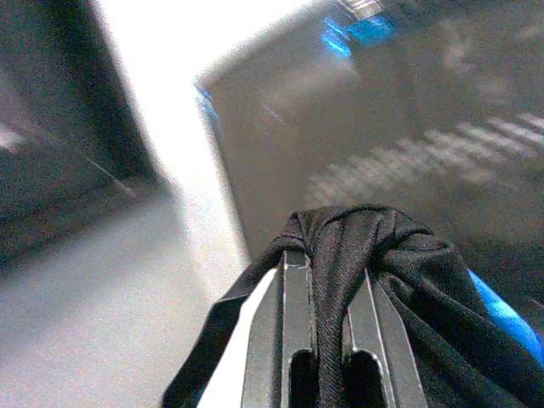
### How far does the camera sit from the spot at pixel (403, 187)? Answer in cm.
32.0cm

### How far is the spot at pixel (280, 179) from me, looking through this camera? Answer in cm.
33.9cm

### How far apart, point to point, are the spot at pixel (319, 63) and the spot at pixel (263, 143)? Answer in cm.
8.6cm

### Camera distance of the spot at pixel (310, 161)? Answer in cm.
32.8cm

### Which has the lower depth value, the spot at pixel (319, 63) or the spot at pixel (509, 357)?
the spot at pixel (509, 357)

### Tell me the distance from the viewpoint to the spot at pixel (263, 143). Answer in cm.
33.2cm

